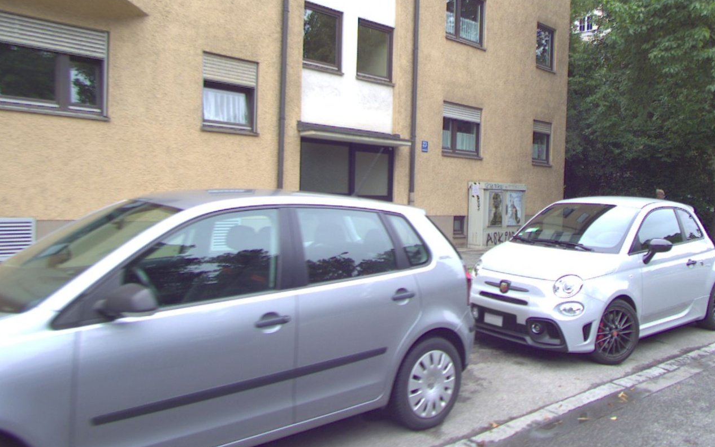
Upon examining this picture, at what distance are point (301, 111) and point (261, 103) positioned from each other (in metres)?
0.85

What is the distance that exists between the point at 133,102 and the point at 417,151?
20.6 feet

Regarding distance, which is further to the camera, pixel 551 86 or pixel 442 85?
pixel 551 86

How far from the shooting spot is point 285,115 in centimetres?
1052

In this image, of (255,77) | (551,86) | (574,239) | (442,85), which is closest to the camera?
(574,239)

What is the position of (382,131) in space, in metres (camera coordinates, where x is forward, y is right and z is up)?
(12.33, 0.57, 1.96)

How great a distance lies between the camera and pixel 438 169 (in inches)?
528

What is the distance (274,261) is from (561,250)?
275 centimetres

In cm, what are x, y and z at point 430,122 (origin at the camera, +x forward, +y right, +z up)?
(1312, 173, 229)

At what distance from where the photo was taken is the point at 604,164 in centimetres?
2519

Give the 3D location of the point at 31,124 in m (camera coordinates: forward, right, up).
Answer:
(8.09, -4.48, 1.34)

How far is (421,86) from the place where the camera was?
12.9m

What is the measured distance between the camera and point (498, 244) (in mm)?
6017

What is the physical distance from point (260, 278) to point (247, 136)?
20.2 feet

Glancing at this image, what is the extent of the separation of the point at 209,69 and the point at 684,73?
383 inches

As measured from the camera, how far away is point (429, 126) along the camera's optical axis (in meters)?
13.1

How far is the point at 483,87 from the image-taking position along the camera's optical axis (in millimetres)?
14347

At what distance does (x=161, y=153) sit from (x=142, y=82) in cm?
109

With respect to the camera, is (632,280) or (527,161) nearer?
(632,280)

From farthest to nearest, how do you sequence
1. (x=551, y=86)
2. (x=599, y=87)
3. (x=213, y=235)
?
(x=551, y=86) → (x=599, y=87) → (x=213, y=235)

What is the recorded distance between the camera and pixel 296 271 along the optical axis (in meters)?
4.51

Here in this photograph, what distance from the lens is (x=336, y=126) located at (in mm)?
11520

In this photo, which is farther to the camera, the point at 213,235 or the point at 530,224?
the point at 530,224
